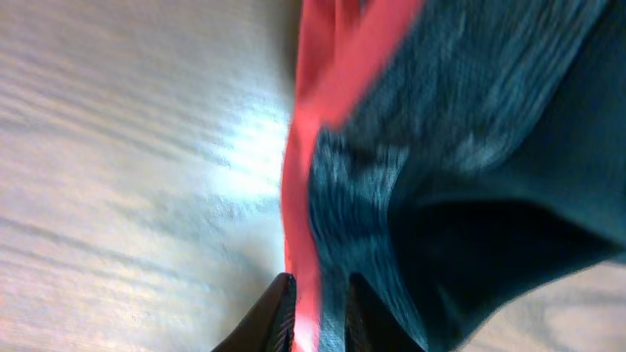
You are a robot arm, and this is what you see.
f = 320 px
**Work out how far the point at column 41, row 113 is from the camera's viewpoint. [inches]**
6 inches

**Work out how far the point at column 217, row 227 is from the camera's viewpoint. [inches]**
7 inches

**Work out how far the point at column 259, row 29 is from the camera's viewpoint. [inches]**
5 inches

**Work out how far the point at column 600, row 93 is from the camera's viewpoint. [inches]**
5 inches

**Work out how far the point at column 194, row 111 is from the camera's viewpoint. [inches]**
6 inches

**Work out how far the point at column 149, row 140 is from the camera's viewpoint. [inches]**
6 inches

